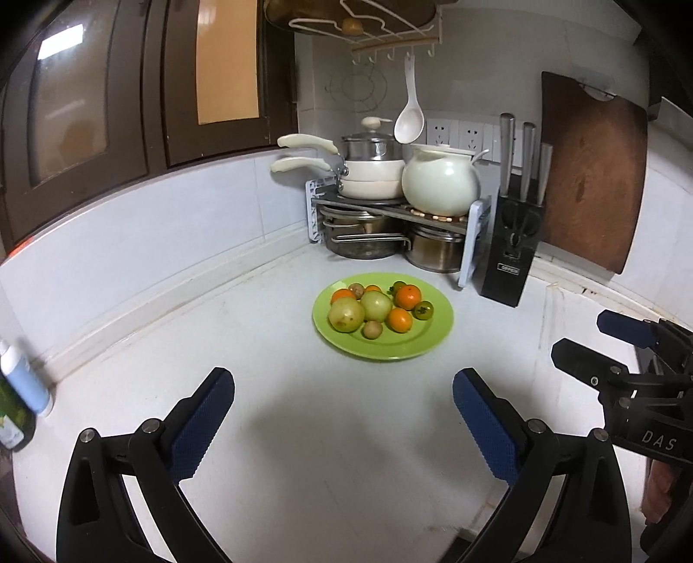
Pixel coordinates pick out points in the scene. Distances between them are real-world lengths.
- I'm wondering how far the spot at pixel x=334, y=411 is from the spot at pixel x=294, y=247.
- About 46.5 cm
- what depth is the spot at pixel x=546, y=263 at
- About 49.1 cm
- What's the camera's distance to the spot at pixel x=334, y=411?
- About 28.2 cm
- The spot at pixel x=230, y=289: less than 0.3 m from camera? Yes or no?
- No
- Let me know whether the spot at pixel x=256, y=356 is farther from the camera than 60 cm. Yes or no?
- No
